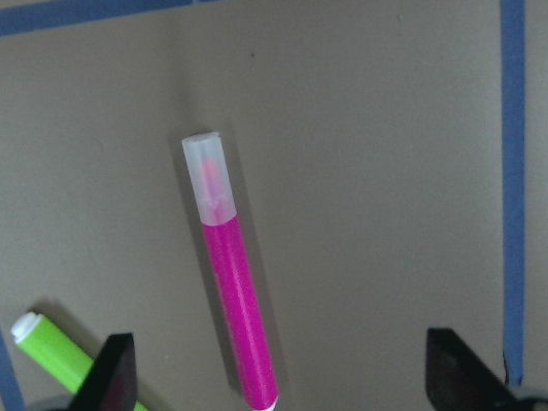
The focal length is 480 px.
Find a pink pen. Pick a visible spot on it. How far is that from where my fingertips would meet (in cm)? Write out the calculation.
Where the fingertips would meet: pixel (277, 341), depth ≈ 16.0 cm
Pink pen: pixel (204, 153), depth ≈ 18.3 cm
Ahead = object depth − fingertip depth = 18.3 − 16.0 = 2.3 cm
Right of the fingertips ≈ -2.6 cm
Down from the fingertips ≈ -6.3 cm
Distance = √(ahead² + right² + down²) = √(2.3² + (-2.6)² + (-6.3)²) = 7.2 cm
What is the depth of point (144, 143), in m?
0.18
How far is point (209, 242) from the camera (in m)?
0.20
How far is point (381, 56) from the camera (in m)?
0.18
